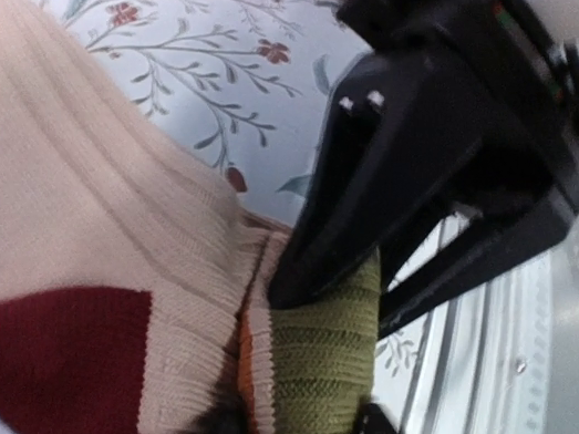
Q1. When you look at this picture and think about how far things are from the camera, which would you say is nearer, the olive green cuff at (321, 389) or the spot at (453, 406)?
A1. The olive green cuff at (321, 389).

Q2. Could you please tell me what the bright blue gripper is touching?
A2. The gripper is actually black rather than bright blue, and it is touching the green ribbed part of the knitted fabric.

Q3. So how far away from us is the spot at (181, 97) in this picture?
A3. ~13.6 cm.

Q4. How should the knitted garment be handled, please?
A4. Grip it gently and move it slowly so the knit doesn't stretch or snag.

Q5. Which sits further from the lens, the spot at (138, 122) or the spot at (295, 157)?
A5. The spot at (295, 157).

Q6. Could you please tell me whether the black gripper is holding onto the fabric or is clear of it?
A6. Holding onto the fabric

Q7. what is distance of the spot at (178, 115) to the camera
A7. ~13.3 cm.

